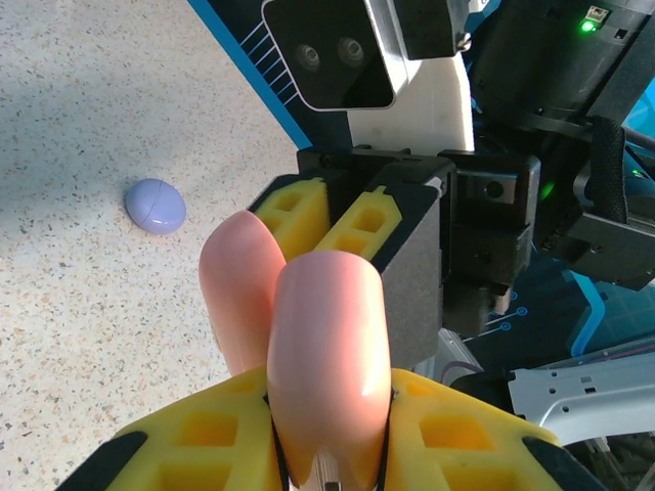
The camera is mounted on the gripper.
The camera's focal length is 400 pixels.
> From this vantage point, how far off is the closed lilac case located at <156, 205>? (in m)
0.323 metres
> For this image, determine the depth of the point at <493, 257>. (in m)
0.139 metres
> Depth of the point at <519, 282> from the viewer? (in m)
0.660 metres
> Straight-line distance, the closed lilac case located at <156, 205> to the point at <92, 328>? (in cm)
10.8 centimetres
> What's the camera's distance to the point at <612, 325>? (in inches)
25.1 inches
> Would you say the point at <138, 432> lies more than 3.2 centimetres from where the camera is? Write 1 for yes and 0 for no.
1
